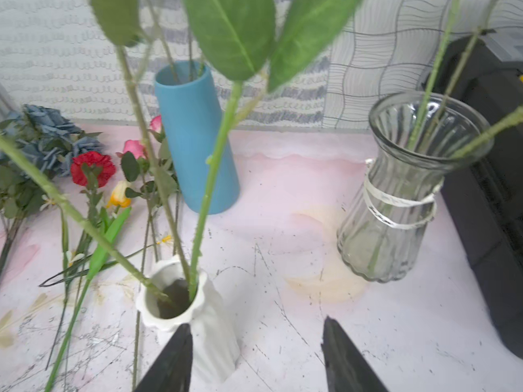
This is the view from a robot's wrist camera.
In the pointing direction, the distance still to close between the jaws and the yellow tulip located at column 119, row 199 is 33.0 cm.
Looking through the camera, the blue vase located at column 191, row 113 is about 33.1 cm away.
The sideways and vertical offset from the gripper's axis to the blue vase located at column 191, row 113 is 7.9 cm left and 0.9 cm up.
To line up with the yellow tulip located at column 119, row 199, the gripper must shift left.
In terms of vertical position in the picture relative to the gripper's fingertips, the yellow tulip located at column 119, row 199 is further up.
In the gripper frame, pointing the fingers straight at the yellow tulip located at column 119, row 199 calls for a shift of 22.9 cm left and 14.0 cm down.
